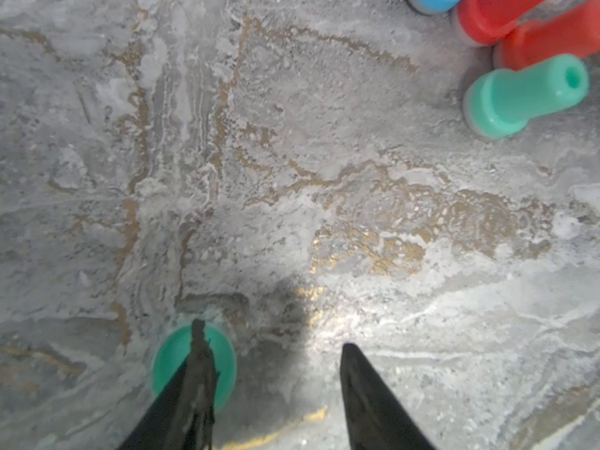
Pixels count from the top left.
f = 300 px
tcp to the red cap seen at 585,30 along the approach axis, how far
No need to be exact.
0.06 m

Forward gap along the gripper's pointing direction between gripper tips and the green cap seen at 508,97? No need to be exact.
0.06 m

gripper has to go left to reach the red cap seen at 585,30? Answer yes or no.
no

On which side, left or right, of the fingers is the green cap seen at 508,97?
right

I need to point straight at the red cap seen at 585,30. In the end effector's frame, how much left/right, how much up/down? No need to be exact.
0.11 m right, then 0.09 m up

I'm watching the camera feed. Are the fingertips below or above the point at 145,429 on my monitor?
above

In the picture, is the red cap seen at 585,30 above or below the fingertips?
above

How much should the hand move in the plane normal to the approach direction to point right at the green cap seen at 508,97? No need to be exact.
0.09 m right, then 0.07 m up

